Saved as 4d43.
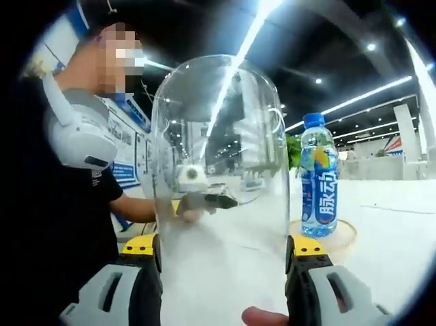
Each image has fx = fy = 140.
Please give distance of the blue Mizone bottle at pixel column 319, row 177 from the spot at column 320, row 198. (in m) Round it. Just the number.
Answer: 0.03
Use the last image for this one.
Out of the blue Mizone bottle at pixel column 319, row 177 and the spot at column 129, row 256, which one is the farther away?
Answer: blue Mizone bottle at pixel column 319, row 177
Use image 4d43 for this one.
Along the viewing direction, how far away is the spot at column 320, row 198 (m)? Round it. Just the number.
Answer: 0.18
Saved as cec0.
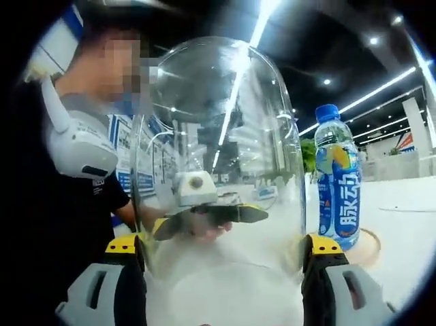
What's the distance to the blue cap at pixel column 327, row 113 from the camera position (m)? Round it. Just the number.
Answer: 0.16
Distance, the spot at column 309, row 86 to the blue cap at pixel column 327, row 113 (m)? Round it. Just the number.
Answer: 3.30
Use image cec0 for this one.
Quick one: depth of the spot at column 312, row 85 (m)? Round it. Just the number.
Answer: 2.33
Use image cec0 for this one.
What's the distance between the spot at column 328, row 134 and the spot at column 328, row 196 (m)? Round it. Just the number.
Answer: 0.08
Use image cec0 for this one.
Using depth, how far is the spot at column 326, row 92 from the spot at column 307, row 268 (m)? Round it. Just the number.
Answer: 3.78
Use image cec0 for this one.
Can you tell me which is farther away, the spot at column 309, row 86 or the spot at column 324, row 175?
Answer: spot at column 309, row 86
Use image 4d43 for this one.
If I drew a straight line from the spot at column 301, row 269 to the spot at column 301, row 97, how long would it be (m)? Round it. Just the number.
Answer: 3.93
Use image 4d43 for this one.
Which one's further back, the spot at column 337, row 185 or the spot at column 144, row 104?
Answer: spot at column 144, row 104
